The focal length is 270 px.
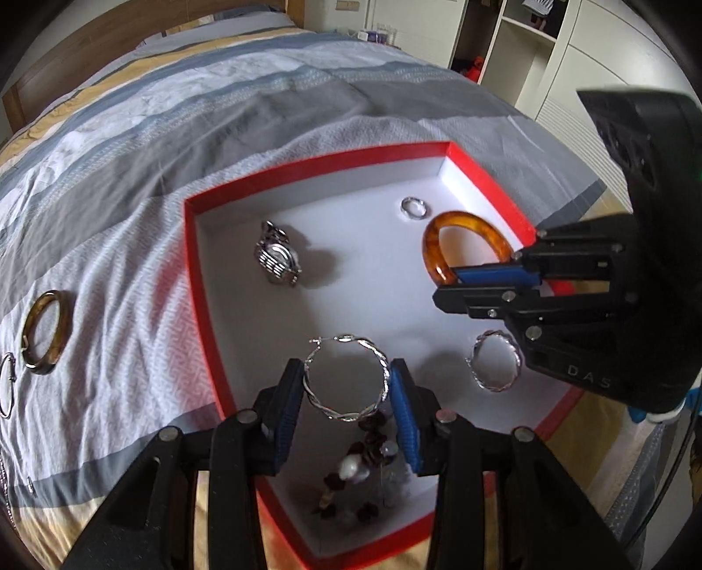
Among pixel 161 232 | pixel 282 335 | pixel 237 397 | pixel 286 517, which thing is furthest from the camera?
pixel 161 232

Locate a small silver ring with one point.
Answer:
[413,207]

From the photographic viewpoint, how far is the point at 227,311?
142 millimetres

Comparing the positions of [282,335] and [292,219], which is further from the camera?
[292,219]

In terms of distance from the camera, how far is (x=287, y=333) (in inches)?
5.60

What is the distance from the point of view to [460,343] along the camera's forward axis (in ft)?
0.490

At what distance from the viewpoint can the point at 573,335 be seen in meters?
0.076

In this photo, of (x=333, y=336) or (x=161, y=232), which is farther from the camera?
(x=161, y=232)

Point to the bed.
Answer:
[132, 145]

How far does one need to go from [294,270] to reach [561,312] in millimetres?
134

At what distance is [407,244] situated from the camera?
177 millimetres

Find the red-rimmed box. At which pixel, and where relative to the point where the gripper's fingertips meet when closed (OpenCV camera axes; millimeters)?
(198, 281), offset (-74, -42, -12)

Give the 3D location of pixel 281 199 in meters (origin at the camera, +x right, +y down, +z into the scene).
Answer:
(-0.044, -0.065, 0.170)

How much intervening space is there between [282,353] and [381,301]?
2.51 inches

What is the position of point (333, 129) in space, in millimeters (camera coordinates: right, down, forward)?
(-13, -150, 210)

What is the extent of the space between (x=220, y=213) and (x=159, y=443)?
0.138 metres

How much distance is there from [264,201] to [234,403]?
12.5 cm

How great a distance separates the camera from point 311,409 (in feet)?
0.414

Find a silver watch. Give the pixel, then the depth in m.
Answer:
(277, 260), 0.147 m

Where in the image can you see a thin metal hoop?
[7,386]

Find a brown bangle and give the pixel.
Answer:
[46,331]

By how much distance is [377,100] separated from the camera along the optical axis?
286 mm

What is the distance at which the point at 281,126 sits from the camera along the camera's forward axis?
0.230 meters
